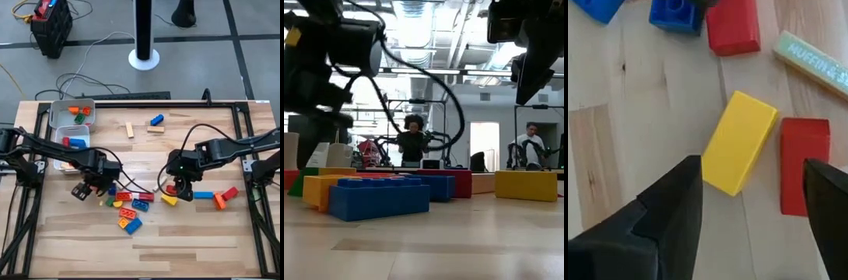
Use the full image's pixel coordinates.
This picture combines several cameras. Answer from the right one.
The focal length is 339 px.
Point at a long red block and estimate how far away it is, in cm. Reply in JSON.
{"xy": [730, 1], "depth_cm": 20.9}
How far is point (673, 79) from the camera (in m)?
0.250
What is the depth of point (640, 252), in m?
0.052
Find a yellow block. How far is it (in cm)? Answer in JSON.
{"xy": [738, 143], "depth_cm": 20.5}
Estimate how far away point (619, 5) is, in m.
0.260
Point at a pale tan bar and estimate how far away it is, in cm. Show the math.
Pixel: (831, 75)
Edge pixels: (824, 86), (838, 62)
Apparent span = √((838 − 824)² + (86 − 62)²) = 28 px
Physical span ≈ 1.5 cm
Distance = focal length × physical span / apparent span = 339 × 1.5 / 28 = 18.2 cm
